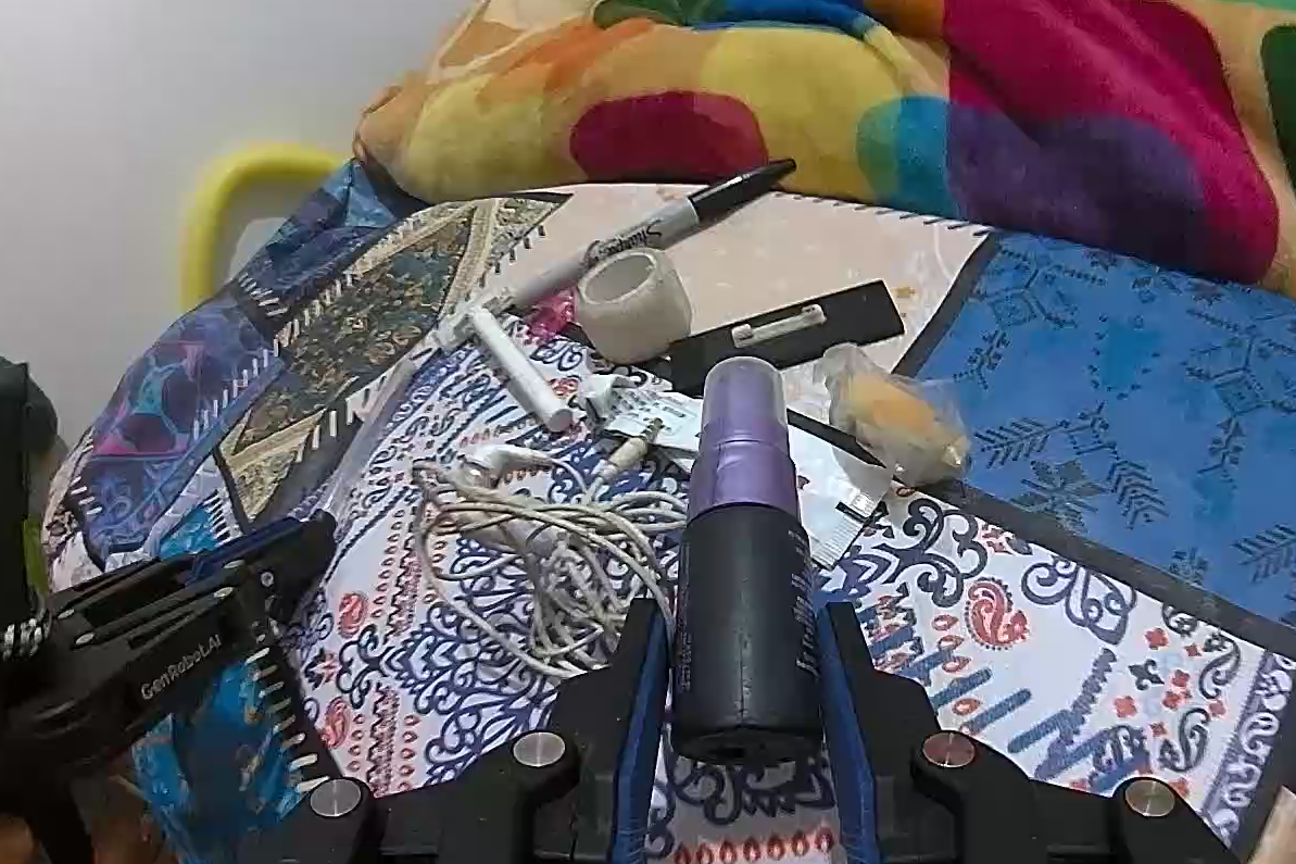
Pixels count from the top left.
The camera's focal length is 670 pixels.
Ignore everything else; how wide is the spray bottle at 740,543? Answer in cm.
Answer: About 2.3 cm across.
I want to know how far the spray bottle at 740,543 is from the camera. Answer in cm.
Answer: The depth is 11.6 cm.
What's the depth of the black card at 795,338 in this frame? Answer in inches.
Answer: 8.2 in or so.
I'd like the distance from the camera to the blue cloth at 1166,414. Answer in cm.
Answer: Its depth is about 15.2 cm.
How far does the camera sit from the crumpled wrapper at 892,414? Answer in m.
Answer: Estimated at 0.156 m.
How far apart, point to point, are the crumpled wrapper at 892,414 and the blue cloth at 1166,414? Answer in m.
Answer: Somewhere around 0.078 m.
